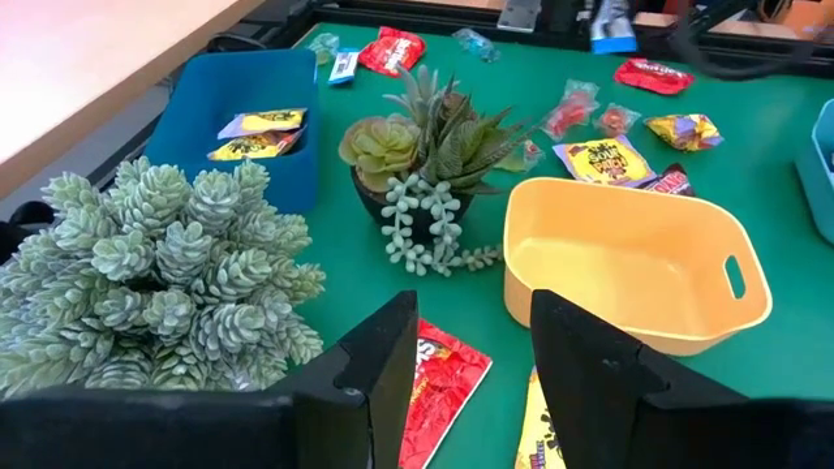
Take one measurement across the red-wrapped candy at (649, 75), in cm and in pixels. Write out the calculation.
True span ≈ 8.2 cm
Edge pixels: (619, 67), (687, 85)
Apparent span = √((687 - 619)² + (85 - 67)²) = 70 px
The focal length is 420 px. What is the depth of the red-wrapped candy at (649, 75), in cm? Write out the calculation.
Depth = focal length × true span / apparent span = 420 × 8.2 / 70 = 49.2 cm
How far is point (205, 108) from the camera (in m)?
0.423
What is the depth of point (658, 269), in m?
0.321
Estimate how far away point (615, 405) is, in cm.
6.4
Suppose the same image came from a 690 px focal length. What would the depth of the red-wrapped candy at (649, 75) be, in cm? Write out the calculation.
Depth = focal length × true span / apparent span = 690 × 8.2 / 70 = 80.8 cm
